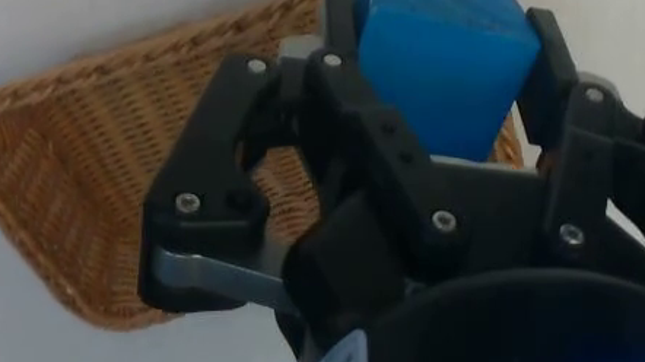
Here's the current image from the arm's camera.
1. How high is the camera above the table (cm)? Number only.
45.8
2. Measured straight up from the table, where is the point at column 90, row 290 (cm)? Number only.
5.7
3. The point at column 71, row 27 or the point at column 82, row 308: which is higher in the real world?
point at column 82, row 308
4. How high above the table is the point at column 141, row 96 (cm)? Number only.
1.5
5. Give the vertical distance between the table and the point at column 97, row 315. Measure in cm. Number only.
6.8
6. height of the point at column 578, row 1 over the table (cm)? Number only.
0.0
